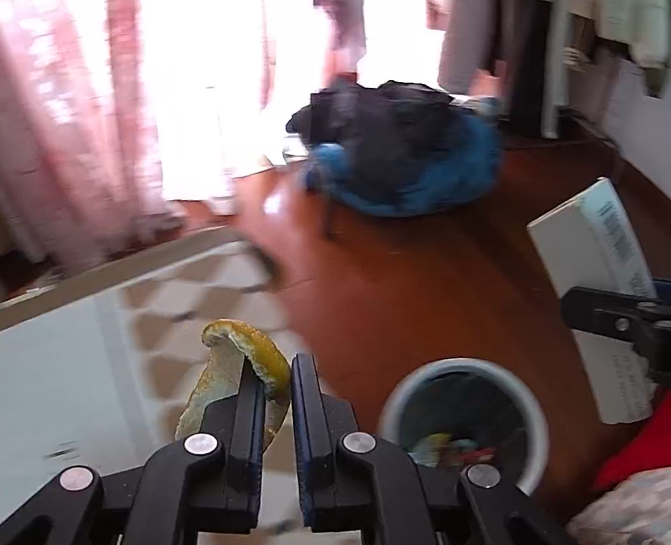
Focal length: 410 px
Q: If you measured from the camera, how much farther would point (21, 66) be than point (171, 424)? A rough figure will do. Don't use digits.
A: nine inches
Q: I'd like the distance from the camera to point (447, 239). A rough figure will do. Don't use digits.
A: forty-four inches
Q: How far is point (71, 116) from me, looking through this camera? A rough figure will do. Don't use digits.
A: twenty-seven inches
Q: Report the depth value at point (558, 367). A rough figure will do. Don't use digits.
A: thirty-four inches
Q: Does point (337, 13) lie farther from the camera than point (403, 7)? Answer yes or no.
A: no
